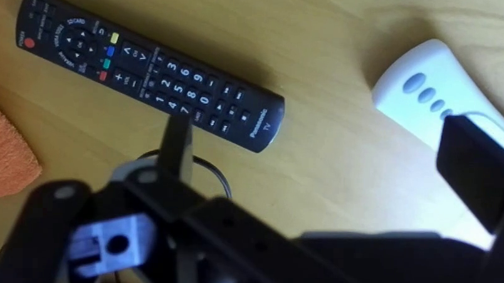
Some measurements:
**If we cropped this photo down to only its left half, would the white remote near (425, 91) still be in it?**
no

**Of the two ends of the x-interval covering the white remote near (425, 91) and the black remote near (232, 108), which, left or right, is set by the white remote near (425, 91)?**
right

